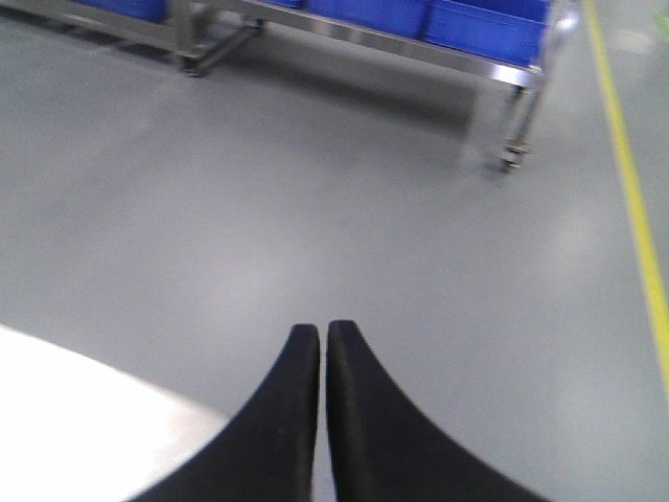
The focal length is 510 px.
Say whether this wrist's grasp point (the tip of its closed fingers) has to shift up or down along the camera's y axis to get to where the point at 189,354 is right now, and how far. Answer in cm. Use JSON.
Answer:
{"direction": "down", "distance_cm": 27.9}

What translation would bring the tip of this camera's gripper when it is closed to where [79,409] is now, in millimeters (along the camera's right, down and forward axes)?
(-149, 82, 201)

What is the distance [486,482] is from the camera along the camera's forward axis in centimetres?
6.1

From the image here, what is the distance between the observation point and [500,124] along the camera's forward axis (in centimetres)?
235.9

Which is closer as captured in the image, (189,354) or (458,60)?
(189,354)

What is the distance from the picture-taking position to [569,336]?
145.7cm

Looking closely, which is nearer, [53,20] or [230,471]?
[230,471]

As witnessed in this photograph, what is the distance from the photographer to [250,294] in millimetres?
1423

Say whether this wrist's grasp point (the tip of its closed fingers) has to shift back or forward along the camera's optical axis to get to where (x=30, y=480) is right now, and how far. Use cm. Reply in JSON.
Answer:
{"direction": "forward", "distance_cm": 16.6}

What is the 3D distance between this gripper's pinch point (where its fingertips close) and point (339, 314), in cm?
130.6

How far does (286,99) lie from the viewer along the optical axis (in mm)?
2272

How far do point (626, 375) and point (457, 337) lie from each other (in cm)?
45.6

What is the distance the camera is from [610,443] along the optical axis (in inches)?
48.51

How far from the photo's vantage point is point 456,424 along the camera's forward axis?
121.1 cm

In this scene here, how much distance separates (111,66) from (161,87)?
0.275m

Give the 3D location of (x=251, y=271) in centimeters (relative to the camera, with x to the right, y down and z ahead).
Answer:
(-20.2, 12.7, 148.6)

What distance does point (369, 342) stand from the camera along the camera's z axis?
1350mm

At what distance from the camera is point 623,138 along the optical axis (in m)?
2.388

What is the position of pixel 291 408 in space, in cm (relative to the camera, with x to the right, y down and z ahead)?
(-0.5, 2.8, 8.0)

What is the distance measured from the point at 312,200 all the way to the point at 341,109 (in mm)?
682

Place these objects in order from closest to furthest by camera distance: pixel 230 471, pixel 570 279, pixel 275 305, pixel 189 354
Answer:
pixel 230 471, pixel 189 354, pixel 275 305, pixel 570 279

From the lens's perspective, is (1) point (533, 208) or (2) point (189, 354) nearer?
(2) point (189, 354)

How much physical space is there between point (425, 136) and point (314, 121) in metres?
0.479

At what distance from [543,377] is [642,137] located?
1649 millimetres

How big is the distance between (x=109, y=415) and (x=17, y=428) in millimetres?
51

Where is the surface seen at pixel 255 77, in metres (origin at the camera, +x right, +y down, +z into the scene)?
(-0.303, -0.689, 2.382)

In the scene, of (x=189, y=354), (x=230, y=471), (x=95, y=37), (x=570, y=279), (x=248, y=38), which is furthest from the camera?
(x=248, y=38)
